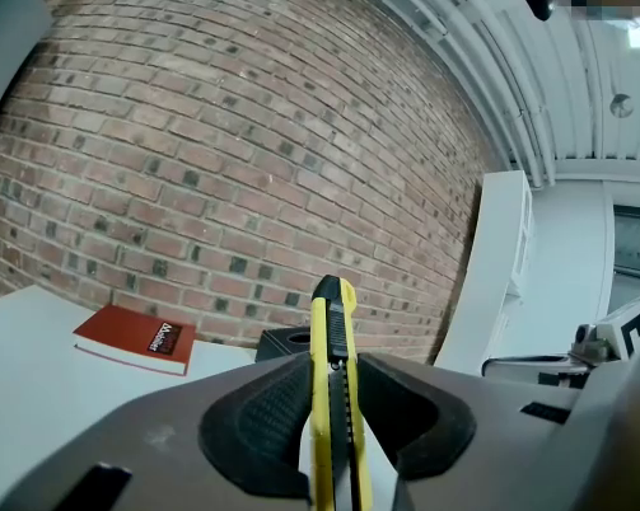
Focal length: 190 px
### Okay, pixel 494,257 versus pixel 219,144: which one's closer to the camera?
Comparing how far pixel 494,257 and pixel 219,144 are from the camera, the nearer is pixel 219,144.

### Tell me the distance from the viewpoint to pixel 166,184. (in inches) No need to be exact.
Relative to the camera, pixel 166,184 sits at a depth of 15 inches.

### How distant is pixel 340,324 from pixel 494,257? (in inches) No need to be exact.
The straight-line distance between pixel 494,257 and pixel 340,324 is 45 inches.

